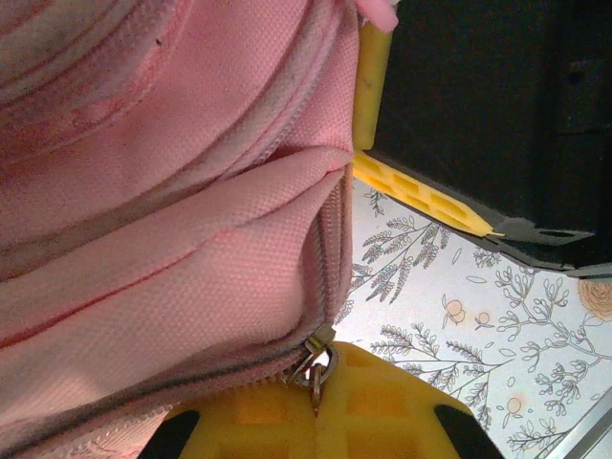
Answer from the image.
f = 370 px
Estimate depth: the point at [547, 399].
That's 22.2 cm.

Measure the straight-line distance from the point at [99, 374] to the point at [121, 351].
About 0.6 cm apart.

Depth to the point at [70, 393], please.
It's 6.4 cm away.

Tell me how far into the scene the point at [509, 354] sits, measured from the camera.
The camera is 21.8 cm from the point at [509, 354].

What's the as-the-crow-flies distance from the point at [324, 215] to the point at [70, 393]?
About 5.9 cm apart.

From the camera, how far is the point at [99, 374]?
Estimated at 6.4 cm.

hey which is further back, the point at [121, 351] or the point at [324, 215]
The point at [324, 215], it's more distant.

